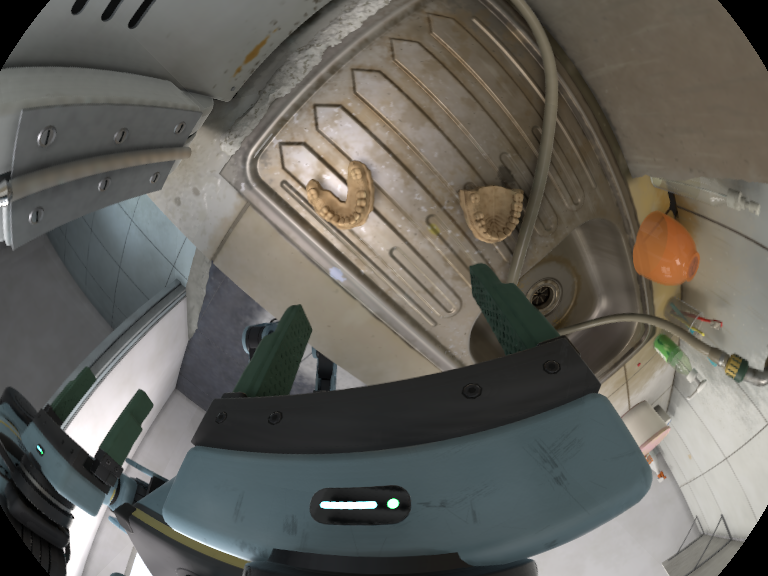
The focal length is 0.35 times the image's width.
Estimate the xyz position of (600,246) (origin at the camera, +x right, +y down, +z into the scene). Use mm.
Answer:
(407, -78, 380)

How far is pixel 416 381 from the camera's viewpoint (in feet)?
0.206

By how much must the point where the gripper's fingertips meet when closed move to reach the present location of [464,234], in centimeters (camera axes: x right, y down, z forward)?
(9.7, -7.2, 15.7)

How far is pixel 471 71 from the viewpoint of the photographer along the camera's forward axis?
21.9 cm

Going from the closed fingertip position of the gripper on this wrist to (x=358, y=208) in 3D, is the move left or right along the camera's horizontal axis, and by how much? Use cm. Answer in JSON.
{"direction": "left", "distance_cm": 2.8}

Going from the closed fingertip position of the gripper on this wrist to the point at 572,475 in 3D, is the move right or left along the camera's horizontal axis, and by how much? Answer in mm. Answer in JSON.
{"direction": "right", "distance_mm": 31}

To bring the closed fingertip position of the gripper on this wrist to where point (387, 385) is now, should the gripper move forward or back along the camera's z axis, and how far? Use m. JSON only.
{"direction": "back", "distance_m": 0.089}

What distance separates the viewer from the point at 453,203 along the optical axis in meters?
0.294

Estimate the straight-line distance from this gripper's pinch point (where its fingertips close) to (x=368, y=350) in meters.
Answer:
0.249

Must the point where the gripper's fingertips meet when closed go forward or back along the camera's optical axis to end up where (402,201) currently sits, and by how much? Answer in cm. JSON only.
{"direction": "forward", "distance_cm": 13.8}

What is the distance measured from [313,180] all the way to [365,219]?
0.073 m

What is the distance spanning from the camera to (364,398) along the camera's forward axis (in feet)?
0.202

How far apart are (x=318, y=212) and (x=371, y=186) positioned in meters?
0.066

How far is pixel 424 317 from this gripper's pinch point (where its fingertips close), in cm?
22.0

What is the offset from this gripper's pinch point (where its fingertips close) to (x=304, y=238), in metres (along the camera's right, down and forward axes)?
(-0.097, -0.066, 0.154)

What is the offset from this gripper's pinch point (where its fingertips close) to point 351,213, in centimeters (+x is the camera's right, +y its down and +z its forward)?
(-3.7, -8.8, 12.7)

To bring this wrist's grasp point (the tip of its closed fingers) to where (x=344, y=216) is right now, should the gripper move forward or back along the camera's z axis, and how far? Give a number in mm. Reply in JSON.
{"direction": "forward", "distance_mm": 128}

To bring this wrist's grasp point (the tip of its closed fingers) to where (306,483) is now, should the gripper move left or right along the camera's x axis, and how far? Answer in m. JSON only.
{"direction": "left", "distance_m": 0.017}

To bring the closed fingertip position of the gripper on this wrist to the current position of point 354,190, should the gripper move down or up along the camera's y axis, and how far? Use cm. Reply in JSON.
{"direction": "up", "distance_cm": 11.1}

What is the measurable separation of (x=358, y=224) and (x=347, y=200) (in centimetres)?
3.0
